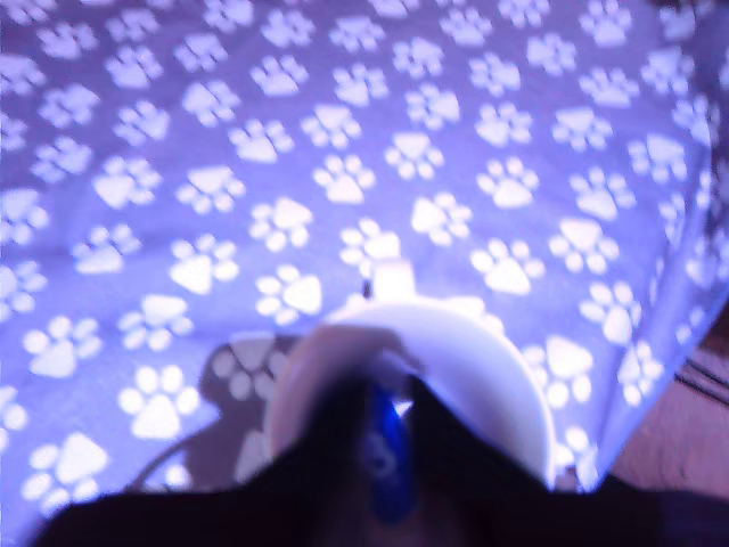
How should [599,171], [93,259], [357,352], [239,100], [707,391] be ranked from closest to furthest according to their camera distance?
[357,352] < [93,259] < [599,171] < [239,100] < [707,391]

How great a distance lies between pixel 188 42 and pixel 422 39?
0.149 meters

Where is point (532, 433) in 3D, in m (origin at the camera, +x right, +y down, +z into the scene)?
(0.049, 0.046, 0.153)

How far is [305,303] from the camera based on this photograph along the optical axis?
0.812 feet

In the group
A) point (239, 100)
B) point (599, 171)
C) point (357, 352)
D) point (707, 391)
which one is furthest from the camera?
point (707, 391)

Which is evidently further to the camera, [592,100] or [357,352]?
[592,100]

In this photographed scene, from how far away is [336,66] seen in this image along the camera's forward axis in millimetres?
322

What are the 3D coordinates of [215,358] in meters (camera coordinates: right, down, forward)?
(-0.069, 0.036, 0.231)

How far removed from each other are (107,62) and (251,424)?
0.246 meters

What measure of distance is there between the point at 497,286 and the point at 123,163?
21.1 centimetres

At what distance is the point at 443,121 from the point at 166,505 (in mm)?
280

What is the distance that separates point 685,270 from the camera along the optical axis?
0.288 meters

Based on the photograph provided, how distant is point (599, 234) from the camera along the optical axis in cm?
26.7

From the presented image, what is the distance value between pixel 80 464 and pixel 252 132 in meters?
0.188

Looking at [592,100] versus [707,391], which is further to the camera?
[707,391]

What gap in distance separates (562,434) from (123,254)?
222 mm

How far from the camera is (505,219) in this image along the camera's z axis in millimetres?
271

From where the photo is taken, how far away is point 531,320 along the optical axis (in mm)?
244

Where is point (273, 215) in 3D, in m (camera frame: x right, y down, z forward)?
(-0.050, -0.033, 0.270)

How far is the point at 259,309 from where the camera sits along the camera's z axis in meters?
0.246

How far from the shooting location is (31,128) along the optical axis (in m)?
0.295

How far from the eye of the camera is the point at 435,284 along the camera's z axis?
25.3 cm
